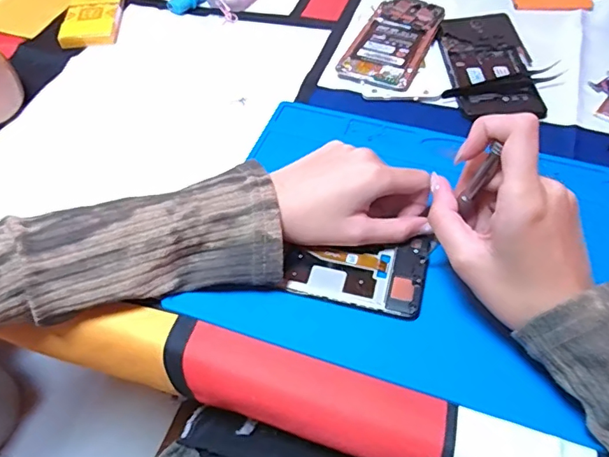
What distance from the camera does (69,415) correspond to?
3.443ft

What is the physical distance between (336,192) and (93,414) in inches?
37.37

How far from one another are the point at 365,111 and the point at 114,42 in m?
0.287

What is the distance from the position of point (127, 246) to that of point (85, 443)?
2.847 ft

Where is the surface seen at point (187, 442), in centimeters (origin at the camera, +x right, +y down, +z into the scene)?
(-9.4, 17.2, 39.6)

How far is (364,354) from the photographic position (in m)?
0.312

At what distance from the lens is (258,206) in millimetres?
329

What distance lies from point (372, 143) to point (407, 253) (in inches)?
4.82

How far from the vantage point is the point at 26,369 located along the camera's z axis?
1101 millimetres

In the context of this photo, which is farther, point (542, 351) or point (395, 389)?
point (395, 389)

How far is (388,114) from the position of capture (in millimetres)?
455

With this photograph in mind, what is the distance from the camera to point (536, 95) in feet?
1.506

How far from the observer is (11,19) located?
63.0 centimetres

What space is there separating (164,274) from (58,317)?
7.1 centimetres

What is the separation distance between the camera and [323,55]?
1.697 feet

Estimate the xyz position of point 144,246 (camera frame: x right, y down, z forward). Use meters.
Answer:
(-0.103, 0.012, 0.319)

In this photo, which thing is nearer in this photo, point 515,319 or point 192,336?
point 515,319

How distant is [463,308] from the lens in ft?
1.077

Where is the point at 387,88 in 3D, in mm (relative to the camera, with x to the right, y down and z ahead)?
(77, -130, 472)

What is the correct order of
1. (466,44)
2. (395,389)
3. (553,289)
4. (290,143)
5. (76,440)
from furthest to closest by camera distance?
(76,440), (466,44), (290,143), (395,389), (553,289)

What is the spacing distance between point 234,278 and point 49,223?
123 mm

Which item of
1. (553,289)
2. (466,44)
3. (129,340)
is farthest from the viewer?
(466,44)

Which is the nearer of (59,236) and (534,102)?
(59,236)
